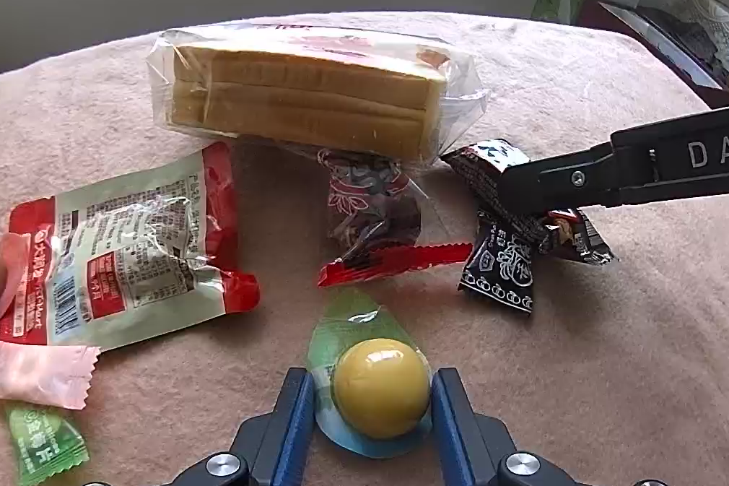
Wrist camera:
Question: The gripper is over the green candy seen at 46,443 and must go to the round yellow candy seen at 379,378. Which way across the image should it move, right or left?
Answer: Right.

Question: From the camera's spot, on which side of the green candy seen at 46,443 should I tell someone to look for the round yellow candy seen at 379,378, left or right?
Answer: Right.

